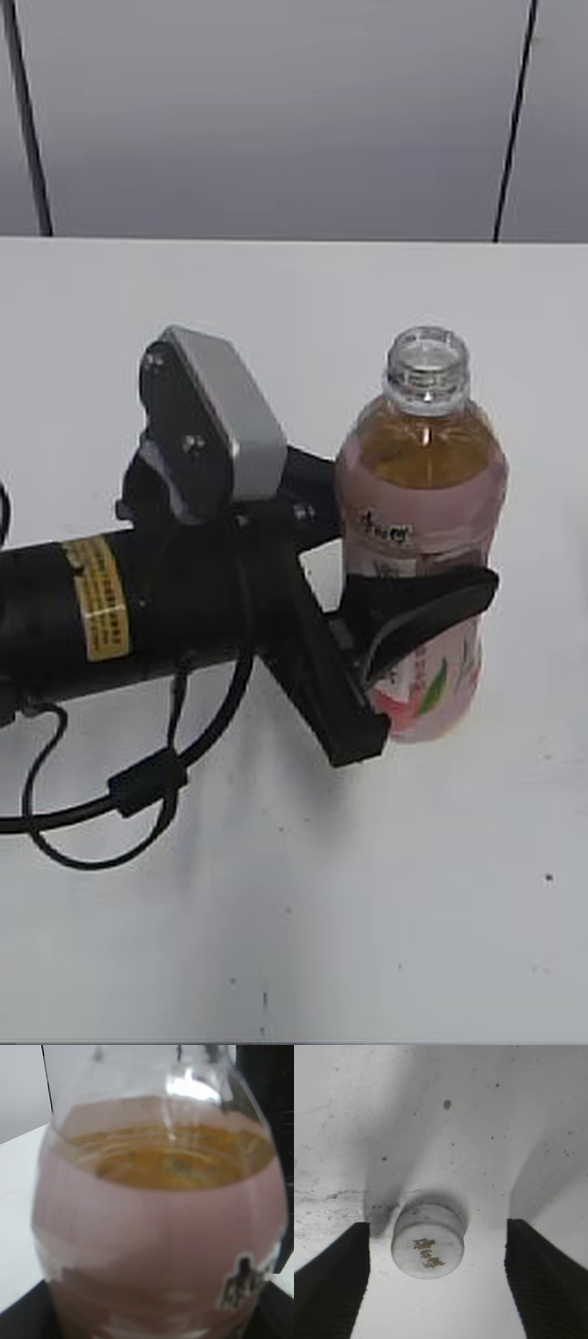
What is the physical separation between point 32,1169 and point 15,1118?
22.6 cm

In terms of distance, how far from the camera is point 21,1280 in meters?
0.218

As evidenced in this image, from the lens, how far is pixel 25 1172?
36.2 cm

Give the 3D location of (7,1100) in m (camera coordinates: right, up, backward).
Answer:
(-0.241, 0.158, -0.518)

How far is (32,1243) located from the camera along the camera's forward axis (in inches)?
9.90

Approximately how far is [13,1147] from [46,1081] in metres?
0.212

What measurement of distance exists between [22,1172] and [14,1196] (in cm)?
5.4

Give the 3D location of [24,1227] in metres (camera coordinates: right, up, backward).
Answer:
(-0.110, -0.031, -0.271)

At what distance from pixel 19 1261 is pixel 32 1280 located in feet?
0.078

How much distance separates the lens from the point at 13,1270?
226mm

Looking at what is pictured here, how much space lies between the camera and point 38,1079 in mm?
560

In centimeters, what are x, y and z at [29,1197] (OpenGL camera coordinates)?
(-12.2, -0.5, -31.4)

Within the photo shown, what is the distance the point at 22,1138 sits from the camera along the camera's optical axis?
0.455 meters

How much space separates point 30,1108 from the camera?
0.561m

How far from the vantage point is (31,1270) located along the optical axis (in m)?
0.226

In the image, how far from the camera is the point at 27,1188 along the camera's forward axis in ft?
1.077
